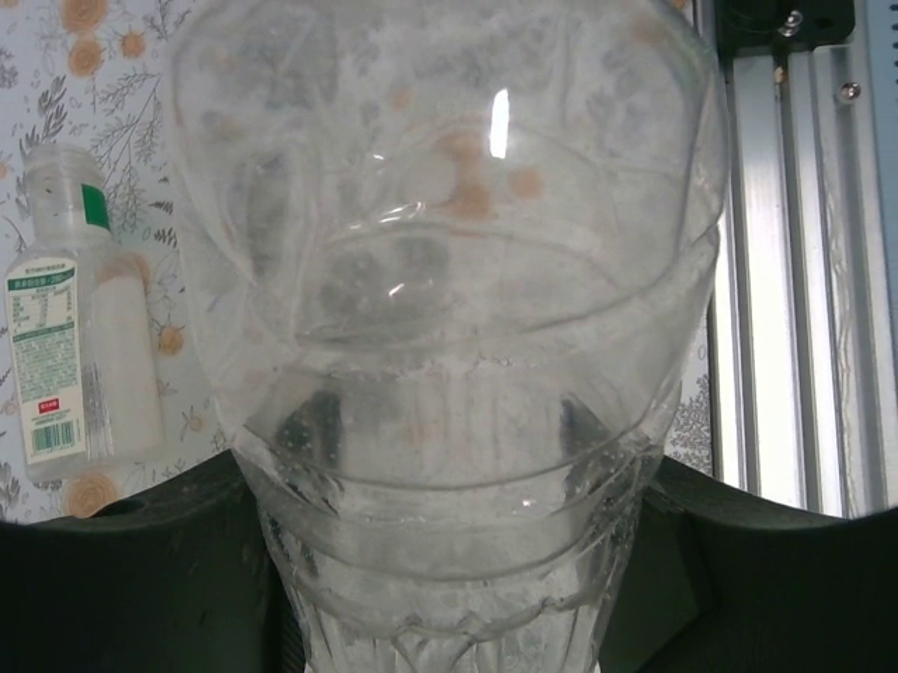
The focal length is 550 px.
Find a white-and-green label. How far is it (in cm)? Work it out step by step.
Location: (42, 290)
Edges: (39, 260), (50, 457)
Size in pixels = √((50 - 39)² + (457 - 260)²) = 197 px
Physical size ≈ 11.5 cm
Depth = focal length × physical size / size in pixels = 550 × 11.5 / 197 = 32.1 cm
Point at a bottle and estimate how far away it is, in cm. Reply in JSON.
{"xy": [76, 300], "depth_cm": 30.9}
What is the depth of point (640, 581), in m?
0.084
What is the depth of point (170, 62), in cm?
38.0
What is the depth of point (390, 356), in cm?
33.5
